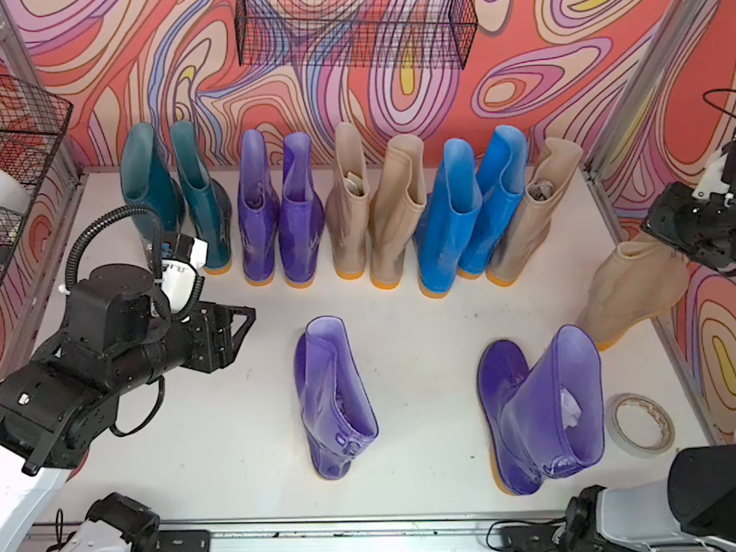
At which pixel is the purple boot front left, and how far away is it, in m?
(343, 419), 0.606 m
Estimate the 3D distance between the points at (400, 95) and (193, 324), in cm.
73.8
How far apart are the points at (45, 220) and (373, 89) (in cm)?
74.4
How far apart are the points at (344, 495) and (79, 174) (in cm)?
87.9
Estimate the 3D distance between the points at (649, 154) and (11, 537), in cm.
117.7
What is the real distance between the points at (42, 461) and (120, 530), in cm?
28.4
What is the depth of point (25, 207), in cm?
72.9
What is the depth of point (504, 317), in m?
0.998
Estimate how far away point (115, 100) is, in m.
1.127
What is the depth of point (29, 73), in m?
1.037
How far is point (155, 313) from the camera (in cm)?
60.9
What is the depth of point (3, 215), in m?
0.723
